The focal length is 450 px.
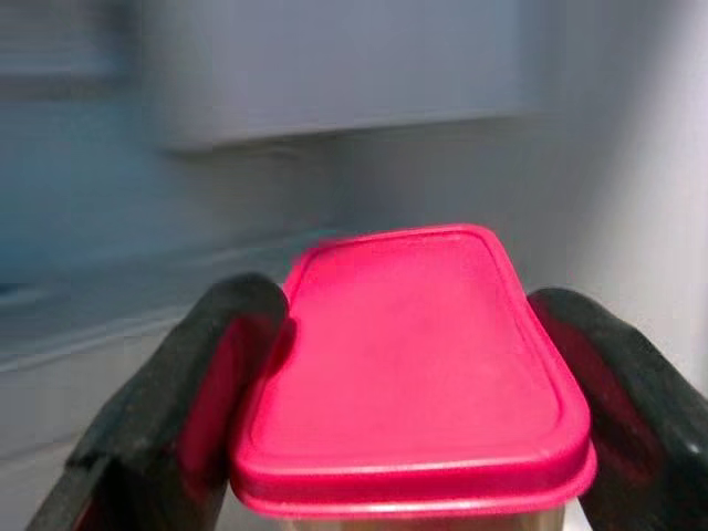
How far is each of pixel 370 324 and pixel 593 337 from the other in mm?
44

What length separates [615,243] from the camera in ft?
0.692

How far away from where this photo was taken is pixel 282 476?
6.4 cm

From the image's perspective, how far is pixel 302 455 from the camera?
0.067 metres

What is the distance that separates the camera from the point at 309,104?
0.178m

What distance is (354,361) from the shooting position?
8.8cm

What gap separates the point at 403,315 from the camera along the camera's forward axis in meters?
0.100

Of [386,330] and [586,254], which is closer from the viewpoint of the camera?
[386,330]

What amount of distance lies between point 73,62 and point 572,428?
371mm

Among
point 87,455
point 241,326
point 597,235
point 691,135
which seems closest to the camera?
point 87,455

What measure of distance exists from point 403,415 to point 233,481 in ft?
0.092

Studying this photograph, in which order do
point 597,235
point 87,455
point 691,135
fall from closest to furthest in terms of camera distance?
point 87,455
point 691,135
point 597,235

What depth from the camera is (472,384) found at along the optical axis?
0.077 metres

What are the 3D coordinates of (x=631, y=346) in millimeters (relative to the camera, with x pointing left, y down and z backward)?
(-42, 13, -69)

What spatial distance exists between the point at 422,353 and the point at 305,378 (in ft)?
0.075

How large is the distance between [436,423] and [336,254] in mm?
72

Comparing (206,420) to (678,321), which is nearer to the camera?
(206,420)

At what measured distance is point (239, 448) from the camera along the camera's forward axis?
0.226 feet

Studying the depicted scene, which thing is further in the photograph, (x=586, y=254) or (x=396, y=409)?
(x=586, y=254)

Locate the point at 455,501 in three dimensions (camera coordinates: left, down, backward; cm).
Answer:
(-1.3, 3.3, -6.2)

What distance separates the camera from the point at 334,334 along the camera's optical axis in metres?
0.097

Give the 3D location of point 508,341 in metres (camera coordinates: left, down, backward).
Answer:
(-0.028, 0.014, -0.085)

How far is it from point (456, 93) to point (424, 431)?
183 mm
